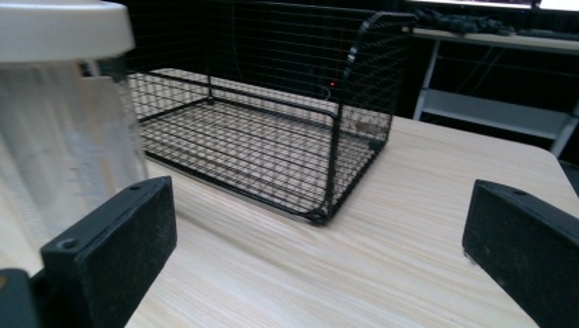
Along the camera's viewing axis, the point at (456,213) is 29.2cm out.
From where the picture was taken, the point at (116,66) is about 14.9cm away.
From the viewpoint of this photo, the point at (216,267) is 21.9cm away.
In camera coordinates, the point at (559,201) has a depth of 32.2cm.
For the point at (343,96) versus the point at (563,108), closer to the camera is the point at (343,96).
